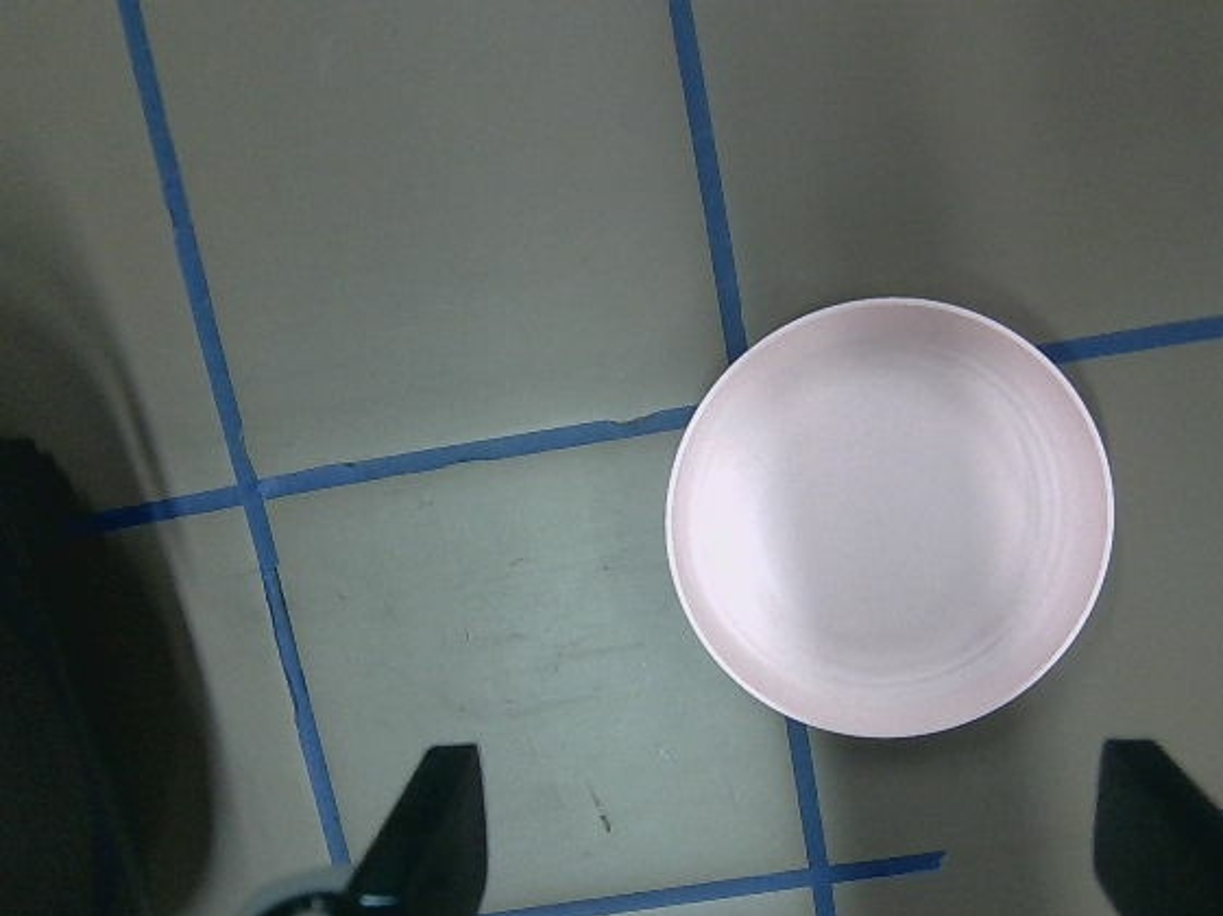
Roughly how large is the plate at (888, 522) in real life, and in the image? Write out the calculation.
Physical size ≈ 19.6 cm
Edge pixels: (666, 517), (1112, 517)
Apparent size = 1112 - 666 = 446 px
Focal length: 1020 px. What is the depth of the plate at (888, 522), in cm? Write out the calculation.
Distance = focal length * physical size / apparent size = 1020 * 19.6 / 446 = 44.8 cm
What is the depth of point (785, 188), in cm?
45.0
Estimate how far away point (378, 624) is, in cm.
49.1
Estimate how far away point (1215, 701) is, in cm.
48.7
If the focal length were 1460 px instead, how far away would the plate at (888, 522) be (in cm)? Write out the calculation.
Distance = focal length * physical size / apparent size = 1460 * 19.6 / 446 = 64.2 cm
